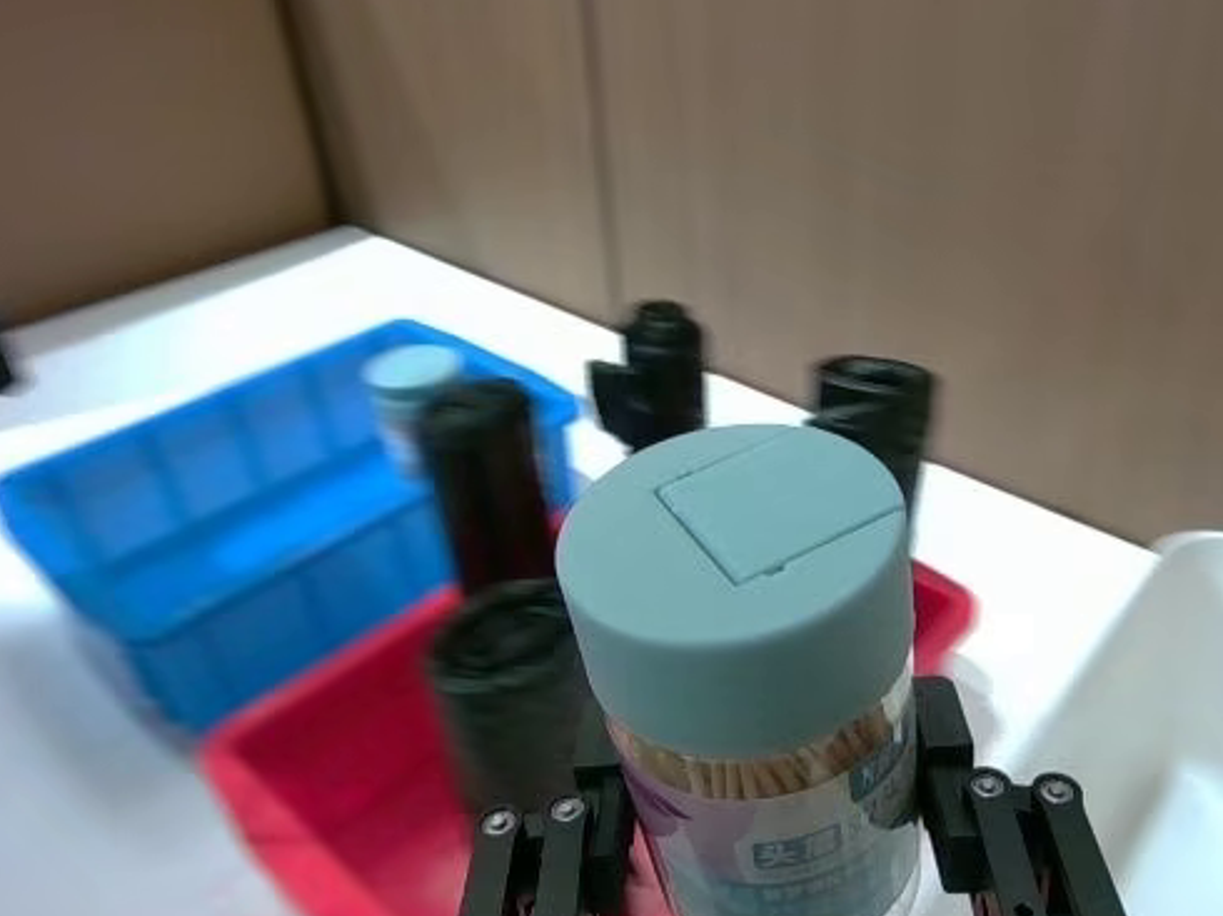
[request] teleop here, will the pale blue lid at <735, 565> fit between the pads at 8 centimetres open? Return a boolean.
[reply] true
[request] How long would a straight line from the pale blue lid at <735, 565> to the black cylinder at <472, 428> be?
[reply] about 23.7 centimetres
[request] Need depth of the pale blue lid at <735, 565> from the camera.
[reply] about 11.5 centimetres
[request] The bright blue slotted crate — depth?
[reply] about 53.9 centimetres
